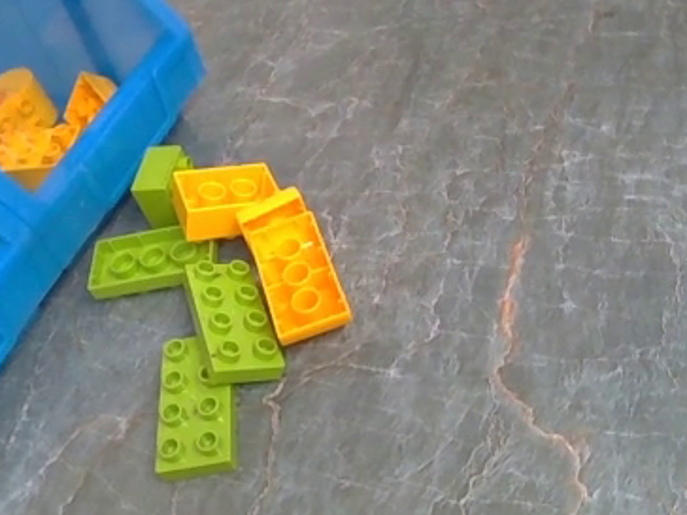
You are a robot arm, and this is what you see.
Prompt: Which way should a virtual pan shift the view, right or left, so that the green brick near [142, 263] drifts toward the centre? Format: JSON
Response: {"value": "left"}

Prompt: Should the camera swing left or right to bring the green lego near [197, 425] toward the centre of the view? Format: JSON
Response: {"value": "left"}

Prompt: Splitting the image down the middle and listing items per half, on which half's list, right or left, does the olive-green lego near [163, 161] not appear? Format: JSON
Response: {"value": "right"}

